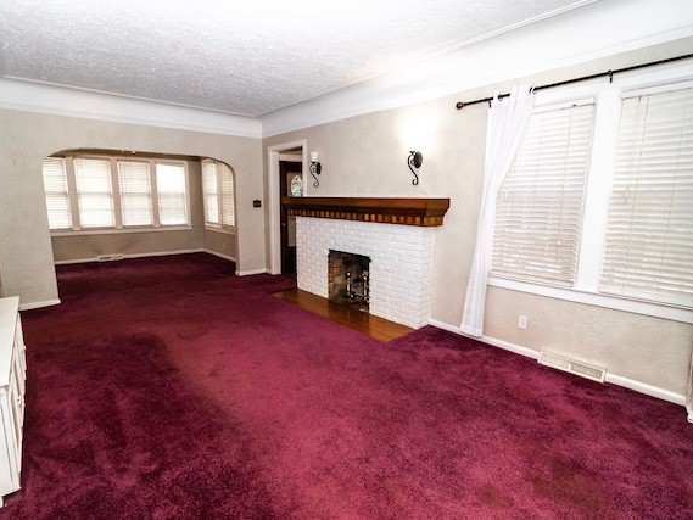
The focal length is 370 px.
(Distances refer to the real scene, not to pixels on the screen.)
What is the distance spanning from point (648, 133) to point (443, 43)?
63.6 inches

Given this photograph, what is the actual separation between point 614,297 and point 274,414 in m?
2.56

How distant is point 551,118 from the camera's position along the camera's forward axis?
2.98m

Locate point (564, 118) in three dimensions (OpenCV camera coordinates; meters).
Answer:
(1.68, -1.09, 2.91)

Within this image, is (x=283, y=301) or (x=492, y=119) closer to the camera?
(x=492, y=119)

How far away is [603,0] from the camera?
247cm

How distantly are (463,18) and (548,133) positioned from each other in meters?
1.11

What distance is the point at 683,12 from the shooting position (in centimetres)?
233

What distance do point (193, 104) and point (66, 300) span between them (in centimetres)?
312

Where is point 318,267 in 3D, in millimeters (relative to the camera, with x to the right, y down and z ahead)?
(-388, 101, 5103)

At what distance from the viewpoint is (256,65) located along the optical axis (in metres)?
3.51

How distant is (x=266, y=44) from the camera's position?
303cm

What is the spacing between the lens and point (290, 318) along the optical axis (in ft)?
13.8

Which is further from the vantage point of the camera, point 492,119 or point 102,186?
point 102,186

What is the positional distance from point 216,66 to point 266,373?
2868 mm

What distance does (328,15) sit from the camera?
2580 millimetres

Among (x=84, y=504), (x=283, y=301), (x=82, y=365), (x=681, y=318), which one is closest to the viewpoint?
(x=84, y=504)

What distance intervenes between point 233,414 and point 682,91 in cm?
352

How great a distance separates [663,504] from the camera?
1741mm

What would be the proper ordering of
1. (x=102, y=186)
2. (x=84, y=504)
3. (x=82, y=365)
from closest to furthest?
(x=84, y=504) → (x=82, y=365) → (x=102, y=186)

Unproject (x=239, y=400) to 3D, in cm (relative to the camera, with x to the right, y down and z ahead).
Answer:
(-74, 97, 255)

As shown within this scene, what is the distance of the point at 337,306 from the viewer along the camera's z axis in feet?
15.4

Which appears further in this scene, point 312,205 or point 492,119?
point 312,205
